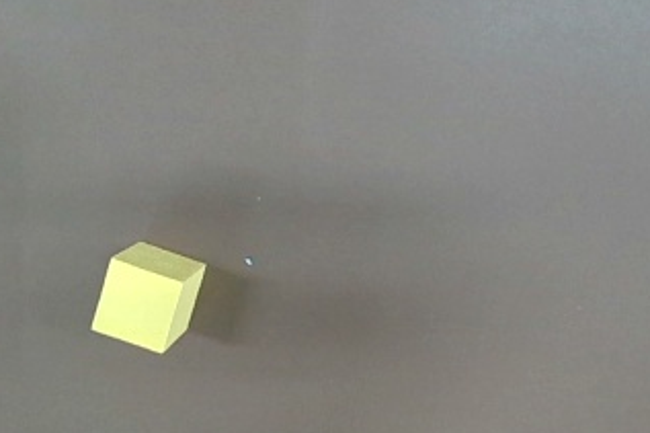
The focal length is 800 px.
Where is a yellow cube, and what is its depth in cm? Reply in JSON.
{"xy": [152, 284], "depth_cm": 61.2}
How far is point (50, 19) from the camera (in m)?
0.642
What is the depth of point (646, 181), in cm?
64.8
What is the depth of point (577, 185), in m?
0.650
